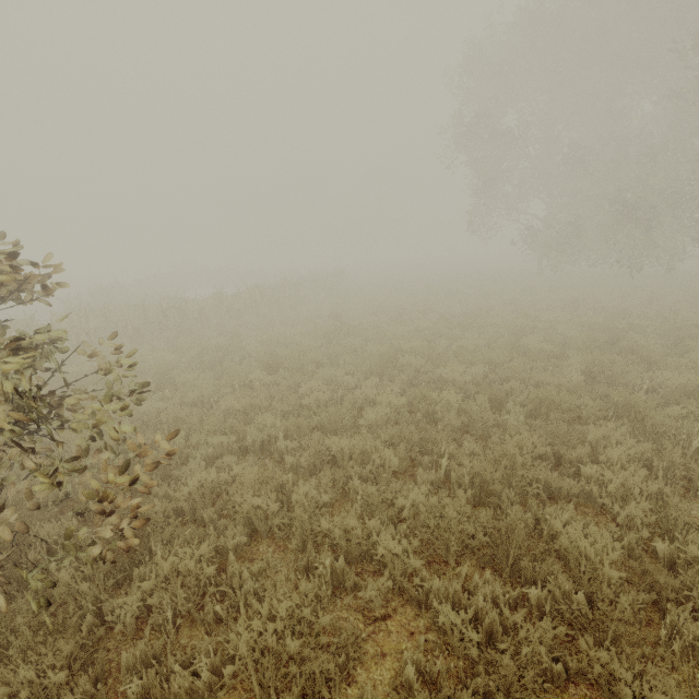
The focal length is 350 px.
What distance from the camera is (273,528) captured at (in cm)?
421

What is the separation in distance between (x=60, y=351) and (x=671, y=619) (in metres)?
6.91

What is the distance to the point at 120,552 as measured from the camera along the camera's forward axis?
14.1 feet

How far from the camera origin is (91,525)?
15.6 ft

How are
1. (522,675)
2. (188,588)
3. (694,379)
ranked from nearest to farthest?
1. (522,675)
2. (188,588)
3. (694,379)

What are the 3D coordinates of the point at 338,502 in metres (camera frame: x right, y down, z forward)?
(-0.16, 2.14, 4.88)

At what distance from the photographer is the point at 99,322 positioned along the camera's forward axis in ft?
51.0

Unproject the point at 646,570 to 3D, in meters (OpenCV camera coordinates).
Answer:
(2.79, 2.08, 3.29)

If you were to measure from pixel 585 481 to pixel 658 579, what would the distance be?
5.31 feet

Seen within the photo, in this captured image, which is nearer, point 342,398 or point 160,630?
point 160,630

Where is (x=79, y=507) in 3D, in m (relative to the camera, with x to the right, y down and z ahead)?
(-3.97, 2.32, 5.13)

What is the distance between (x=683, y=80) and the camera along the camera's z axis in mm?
16234

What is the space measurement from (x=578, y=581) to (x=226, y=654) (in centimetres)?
319

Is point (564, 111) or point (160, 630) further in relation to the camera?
point (564, 111)

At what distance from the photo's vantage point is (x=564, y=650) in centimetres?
275

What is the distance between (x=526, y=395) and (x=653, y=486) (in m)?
3.37

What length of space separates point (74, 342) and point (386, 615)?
15657 millimetres

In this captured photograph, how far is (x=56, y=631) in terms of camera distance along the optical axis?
2934 millimetres

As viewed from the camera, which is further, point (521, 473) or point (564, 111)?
point (564, 111)

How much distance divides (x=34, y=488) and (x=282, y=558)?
2.51 m

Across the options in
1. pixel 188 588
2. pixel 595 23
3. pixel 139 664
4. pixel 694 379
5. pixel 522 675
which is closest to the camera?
pixel 522 675
